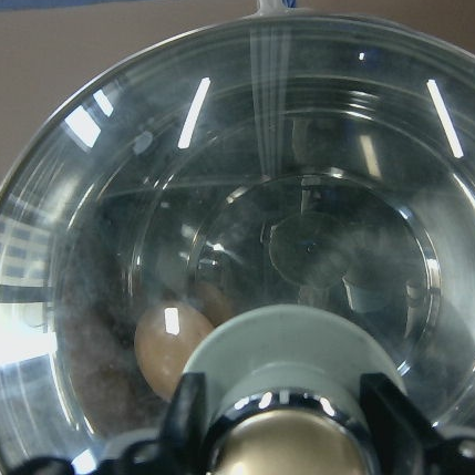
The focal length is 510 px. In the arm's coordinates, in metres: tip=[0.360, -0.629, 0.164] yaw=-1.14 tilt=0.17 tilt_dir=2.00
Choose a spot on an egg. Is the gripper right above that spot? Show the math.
Egg: pixel (172, 328)
Going straight down, the gripper lands at: (283, 398)
Gap right in the picture ≈ -0.065 m
Gap up in the picture ≈ -0.009 m, ignoring height (the point only appears above the landing spot because of the viewpoint)
Picture right, in the arm's axes = (cos(yaw), sin(yaw)) = (cos(-1.14), sin(-1.14)) = (0.418, -0.909)
Picture up, in the arm's axes = (-sin(yaw), cos(yaw)) = (0.909, 0.418)
Move = gap right · picture right + gap up · picture up = -0.065 · (0.418, -0.909) + (-0.009) · (0.909, 0.418) = (-0.035, 0.055) m
Goal = tip + move = (0.360, -0.629) + (-0.035, 0.055) = (0.325, -0.574) m
Length of the move = √((-0.035)² + 0.055²) = 0.065 m
Lined up (within 0.02 m)? 0.065 ≥ 0.02, so no
